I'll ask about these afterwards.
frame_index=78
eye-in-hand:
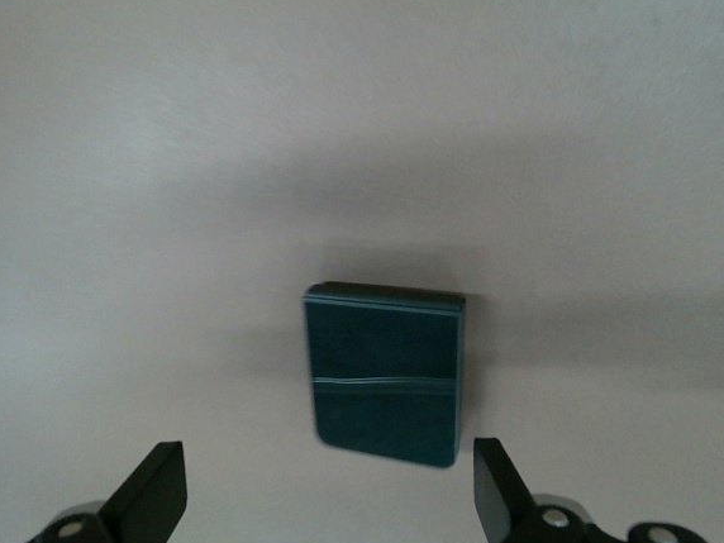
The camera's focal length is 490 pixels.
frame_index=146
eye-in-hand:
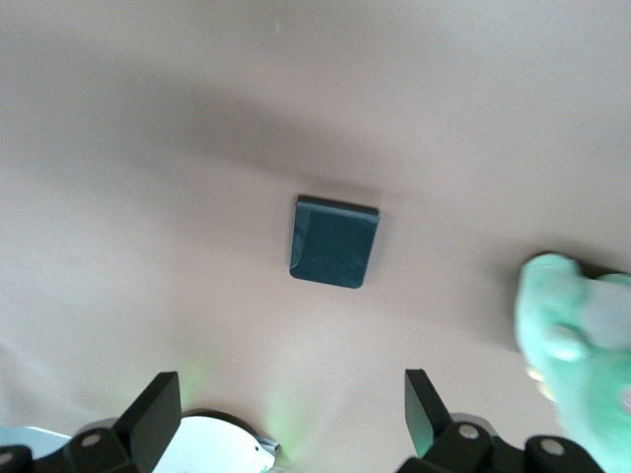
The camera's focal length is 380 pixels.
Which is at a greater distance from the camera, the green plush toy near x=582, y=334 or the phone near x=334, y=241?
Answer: The phone.
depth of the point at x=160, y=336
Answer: About 46.9 cm.
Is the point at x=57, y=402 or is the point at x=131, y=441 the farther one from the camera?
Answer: The point at x=57, y=402.
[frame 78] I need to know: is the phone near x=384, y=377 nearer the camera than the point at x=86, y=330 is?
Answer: Yes.
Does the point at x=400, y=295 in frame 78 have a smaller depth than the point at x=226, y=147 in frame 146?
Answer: Yes.
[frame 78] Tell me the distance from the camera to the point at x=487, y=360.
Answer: About 21.4 cm.
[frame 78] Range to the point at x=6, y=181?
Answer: About 28.0 cm.
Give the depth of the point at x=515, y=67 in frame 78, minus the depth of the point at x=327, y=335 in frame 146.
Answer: -24.7 cm.
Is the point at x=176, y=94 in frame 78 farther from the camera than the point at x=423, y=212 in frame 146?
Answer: No.
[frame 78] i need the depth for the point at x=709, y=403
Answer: About 18.9 cm.
